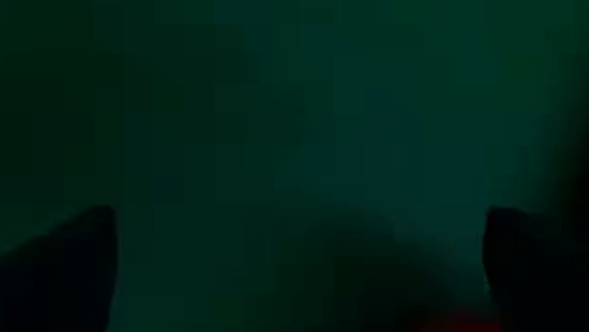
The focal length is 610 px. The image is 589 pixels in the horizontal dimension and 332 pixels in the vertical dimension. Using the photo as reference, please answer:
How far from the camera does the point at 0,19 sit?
10.9cm

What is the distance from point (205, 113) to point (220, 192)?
0.018m

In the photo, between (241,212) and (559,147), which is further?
(559,147)

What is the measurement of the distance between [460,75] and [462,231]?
40 millimetres

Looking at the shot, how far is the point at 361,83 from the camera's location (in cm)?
13.8

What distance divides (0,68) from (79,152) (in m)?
0.022

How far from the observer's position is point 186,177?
0.130 metres

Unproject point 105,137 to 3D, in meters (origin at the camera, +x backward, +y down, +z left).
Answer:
(-0.122, -0.006, 0.039)

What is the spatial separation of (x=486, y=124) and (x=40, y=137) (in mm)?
104

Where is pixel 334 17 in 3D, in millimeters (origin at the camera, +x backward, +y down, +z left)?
(-132, -32, -9)

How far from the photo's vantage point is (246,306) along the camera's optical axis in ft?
0.473

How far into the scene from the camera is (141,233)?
0.130 metres

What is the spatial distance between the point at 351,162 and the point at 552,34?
0.197 feet

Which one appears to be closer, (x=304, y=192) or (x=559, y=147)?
(x=304, y=192)

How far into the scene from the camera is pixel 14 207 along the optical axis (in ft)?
0.392

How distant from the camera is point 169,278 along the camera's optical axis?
5.33 inches

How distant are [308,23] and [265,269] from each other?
5.7cm

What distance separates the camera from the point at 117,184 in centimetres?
12.6

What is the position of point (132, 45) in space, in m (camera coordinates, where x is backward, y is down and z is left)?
(-0.119, -0.024, 0.033)

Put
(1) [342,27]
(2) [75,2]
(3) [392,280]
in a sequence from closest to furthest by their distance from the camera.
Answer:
(2) [75,2], (1) [342,27], (3) [392,280]

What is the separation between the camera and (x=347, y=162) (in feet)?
0.468

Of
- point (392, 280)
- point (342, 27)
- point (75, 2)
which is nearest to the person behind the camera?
point (75, 2)

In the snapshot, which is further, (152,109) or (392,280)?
(392,280)
